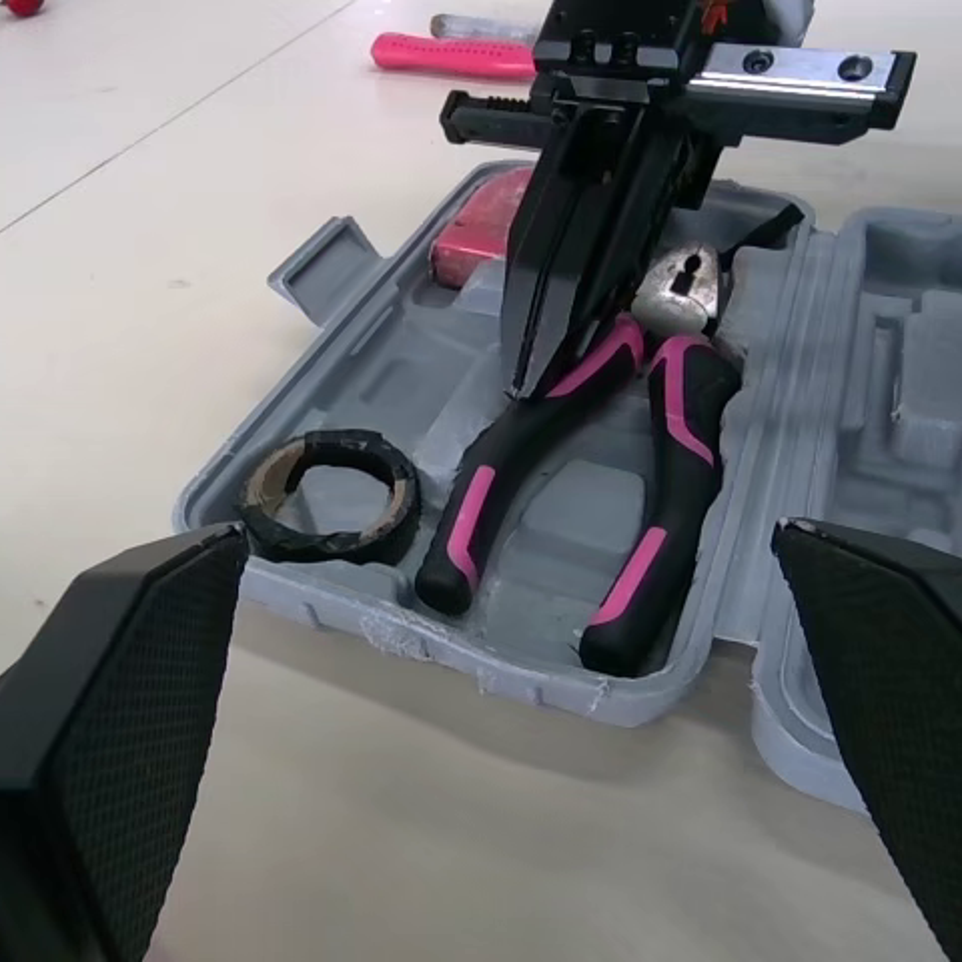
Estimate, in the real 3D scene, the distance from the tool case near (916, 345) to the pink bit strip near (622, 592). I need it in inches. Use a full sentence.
As the crow flies, the tool case near (916, 345) to the pink bit strip near (622, 592) is 4.6 inches.

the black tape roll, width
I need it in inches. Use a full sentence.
To grasp the black tape roll, the gripper must open about 1.7 inches.

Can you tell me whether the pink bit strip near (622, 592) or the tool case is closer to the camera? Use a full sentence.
Of the pink bit strip near (622, 592) and the tool case, the camera is closer to the pink bit strip.

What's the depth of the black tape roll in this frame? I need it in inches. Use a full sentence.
The camera sees the black tape roll at a depth of 7.6 inches.

